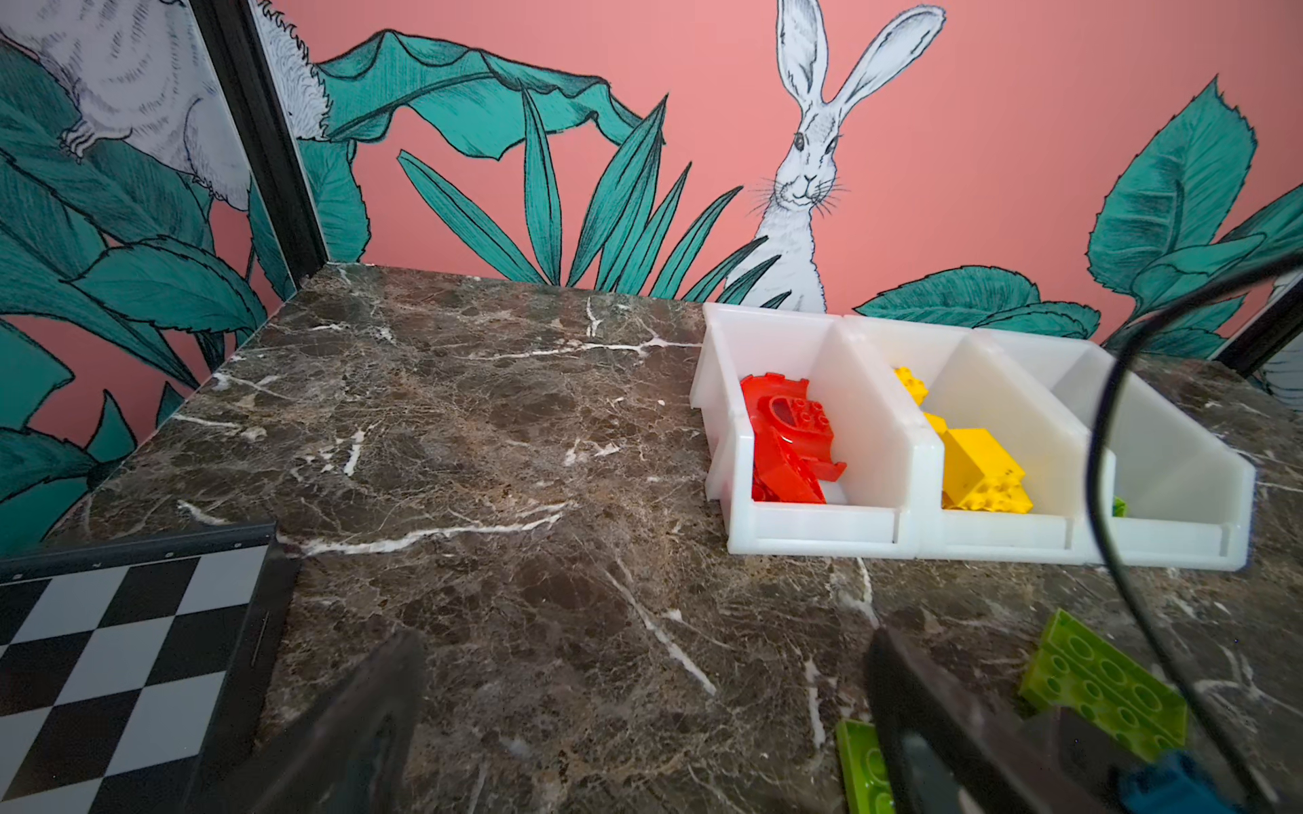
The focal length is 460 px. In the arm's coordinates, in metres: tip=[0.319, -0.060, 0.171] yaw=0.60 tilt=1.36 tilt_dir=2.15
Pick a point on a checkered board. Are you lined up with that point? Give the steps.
Checkered board: pixel (138, 629)
Spot straight below the gripper: below the picture
Gap right in the picture ~ -0.195 m
Gap up in the picture ~ 0.053 m
Picture right, in the arm's axes = (cos(yaw), sin(yaw)) = (cos(0.60), sin(0.60)) = (0.825, 0.565)
Picture up, in the arm's axes = (-sin(yaw), cos(yaw)) = (-0.565, 0.825)
Move = gap right * picture right + gap up * picture up = -0.195 * (0.825, 0.565) + 0.053 * (-0.565, 0.825) = (-0.191, -0.066) m
Target = tip + move = (0.319, -0.060) + (-0.191, -0.066) = (0.128, -0.126) m
Length of the move = sqrt((-0.191)**2 + (-0.066)**2) = 0.202 m
Lined up (within 0.02 m)? 0.202 >= 0.02, so no
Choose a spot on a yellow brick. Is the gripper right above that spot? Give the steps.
Yellow brick: pixel (984, 476)
Spot straight below the gripper: below the picture
Gap right in the picture ~ 0.236 m
Gap up in the picture ~ 0.151 m
Picture right, in the arm's axes = (cos(yaw), sin(yaw)) = (cos(0.60), sin(0.60)) = (0.825, 0.565)
Picture up, in the arm's axes = (-sin(yaw), cos(yaw)) = (-0.565, 0.825)
Move = gap right * picture right + gap up * picture up = 0.236 * (0.825, 0.565) + 0.151 * (-0.565, 0.825) = (0.109, 0.258) m
Target = tip + move = (0.319, -0.060) + (0.109, 0.258) = (0.428, 0.198) m
Length of the move = sqrt(0.109**2 + 0.258**2) = 0.280 m
Lined up (within 0.02 m)? 0.280 >= 0.02, so no
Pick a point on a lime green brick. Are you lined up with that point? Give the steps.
Lime green brick: pixel (1079, 673)
Spot straight below the gripper: below the picture
Gap right in the picture ~ 0.279 m
Gap up in the picture ~ 0.067 m
Picture right, in the arm's axes = (cos(yaw), sin(yaw)) = (cos(0.60), sin(0.60)) = (0.825, 0.565)
Picture up, in the arm's axes = (-sin(yaw), cos(yaw)) = (-0.565, 0.825)
Move = gap right * picture right + gap up * picture up = 0.279 * (0.825, 0.565) + 0.067 * (-0.565, 0.825) = (0.192, 0.213) m
Target = tip + move = (0.319, -0.060) + (0.192, 0.213) = (0.511, 0.153) m
Length of the move = sqrt(0.192**2 + 0.213**2) = 0.287 m
Lined up (within 0.02 m)? 0.287 >= 0.02, so no
